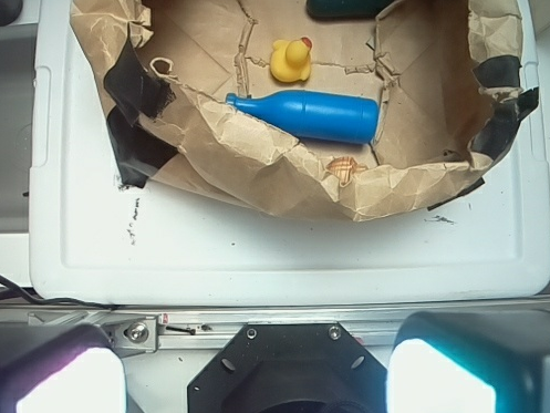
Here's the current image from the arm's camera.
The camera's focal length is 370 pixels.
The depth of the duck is 26 centimeters.
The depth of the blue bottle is 26 centimeters.
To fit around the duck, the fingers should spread 3 centimeters.
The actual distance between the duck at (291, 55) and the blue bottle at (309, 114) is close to 5 centimeters.
